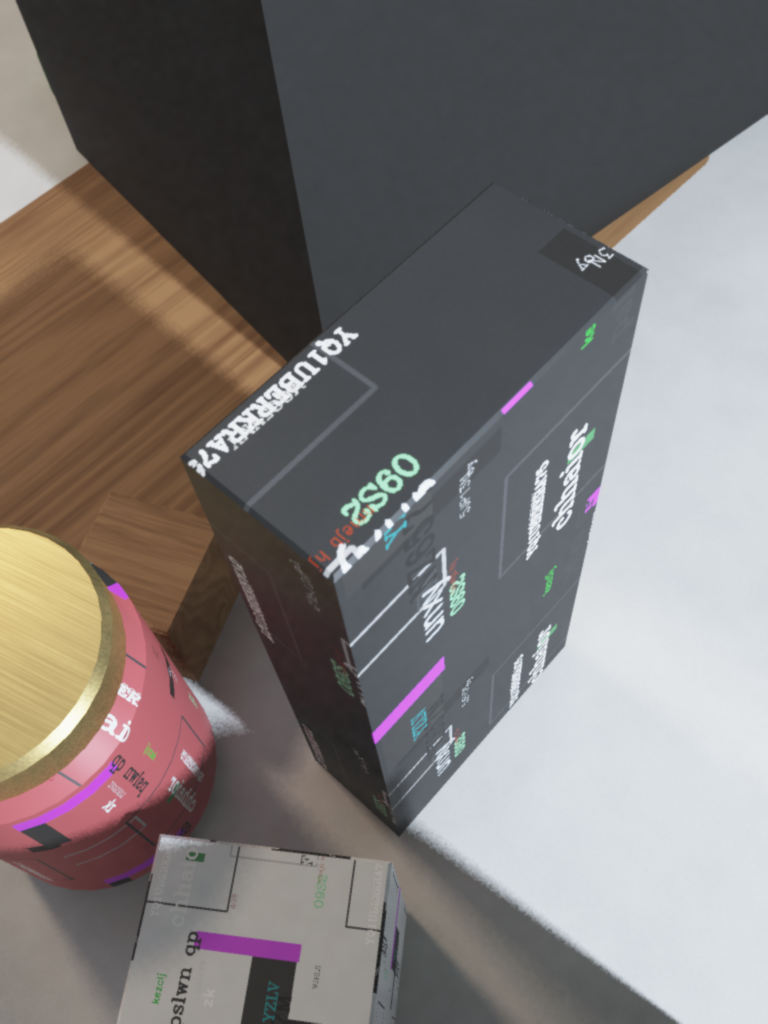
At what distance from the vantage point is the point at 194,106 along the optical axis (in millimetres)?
322

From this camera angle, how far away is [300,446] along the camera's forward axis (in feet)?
0.56

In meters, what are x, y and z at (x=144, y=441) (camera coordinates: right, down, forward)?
(-0.092, -0.027, 0.392)

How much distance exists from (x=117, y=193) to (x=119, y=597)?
26.6cm

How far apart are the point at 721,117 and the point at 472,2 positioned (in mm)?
184

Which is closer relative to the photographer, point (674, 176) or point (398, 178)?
point (398, 178)

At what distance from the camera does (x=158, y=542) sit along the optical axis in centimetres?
32.3

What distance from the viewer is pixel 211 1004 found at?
8.93 inches

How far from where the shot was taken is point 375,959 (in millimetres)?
229

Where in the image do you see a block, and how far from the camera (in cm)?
(166, 574), 31.7 cm

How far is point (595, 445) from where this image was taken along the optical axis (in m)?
0.23

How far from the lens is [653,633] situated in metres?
0.34

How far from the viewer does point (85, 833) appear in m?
0.26

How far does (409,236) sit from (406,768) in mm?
179

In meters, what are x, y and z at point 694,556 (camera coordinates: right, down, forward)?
(0.107, 0.015, 0.353)

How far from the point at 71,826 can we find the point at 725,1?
35.4 centimetres

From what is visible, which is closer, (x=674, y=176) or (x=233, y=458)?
(x=233, y=458)

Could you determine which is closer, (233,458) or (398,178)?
(233,458)
